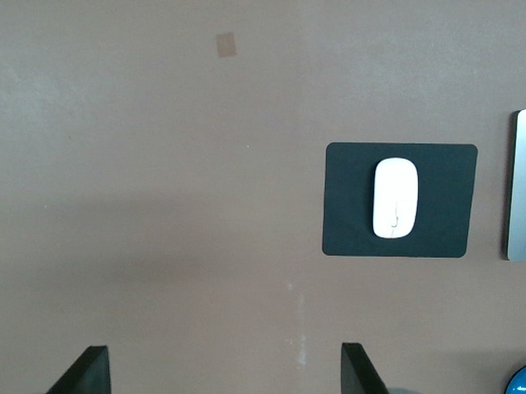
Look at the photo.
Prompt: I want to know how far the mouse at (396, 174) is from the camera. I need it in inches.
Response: The depth is 20.8 inches.

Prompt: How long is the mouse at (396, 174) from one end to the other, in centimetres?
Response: My estimate is 11.0 centimetres.

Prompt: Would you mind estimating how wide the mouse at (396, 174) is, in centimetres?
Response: About 5.8 centimetres across.

